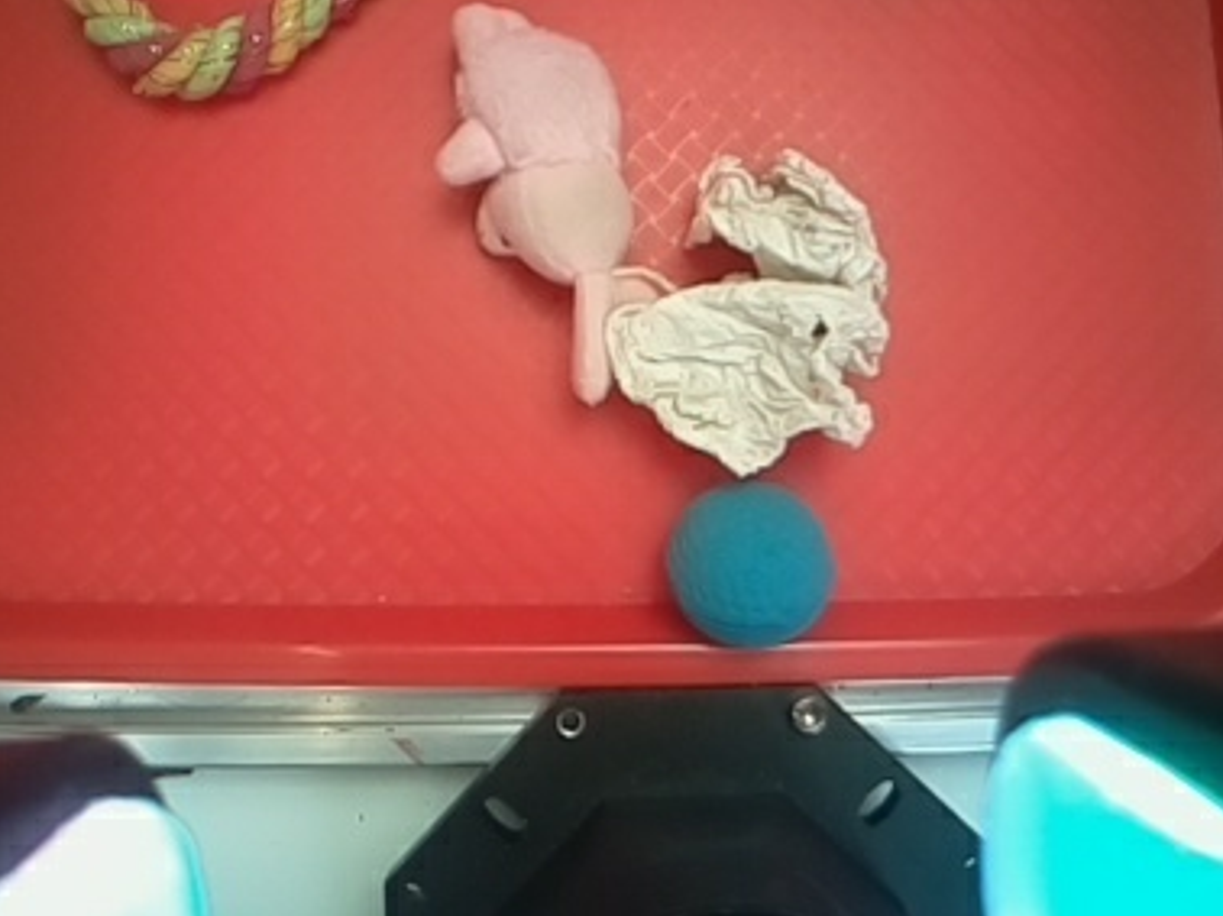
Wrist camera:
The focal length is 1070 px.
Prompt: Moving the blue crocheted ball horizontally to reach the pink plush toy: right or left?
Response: Left.

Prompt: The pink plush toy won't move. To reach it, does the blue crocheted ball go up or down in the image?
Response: Up.

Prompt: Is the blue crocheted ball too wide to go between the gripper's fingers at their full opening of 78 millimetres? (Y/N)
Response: N.

